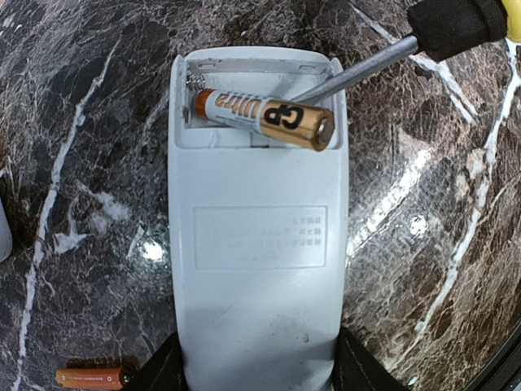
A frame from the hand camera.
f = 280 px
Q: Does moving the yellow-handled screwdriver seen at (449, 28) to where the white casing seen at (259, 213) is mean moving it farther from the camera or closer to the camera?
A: farther
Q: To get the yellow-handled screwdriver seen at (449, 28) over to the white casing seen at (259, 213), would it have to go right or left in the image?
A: left
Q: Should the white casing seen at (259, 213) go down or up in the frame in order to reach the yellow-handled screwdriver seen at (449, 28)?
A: up
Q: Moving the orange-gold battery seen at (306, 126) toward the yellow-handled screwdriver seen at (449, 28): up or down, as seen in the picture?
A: up
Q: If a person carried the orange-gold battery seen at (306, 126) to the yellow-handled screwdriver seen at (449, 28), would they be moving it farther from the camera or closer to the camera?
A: closer
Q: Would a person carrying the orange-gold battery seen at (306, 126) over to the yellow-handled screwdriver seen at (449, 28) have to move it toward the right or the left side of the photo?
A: right
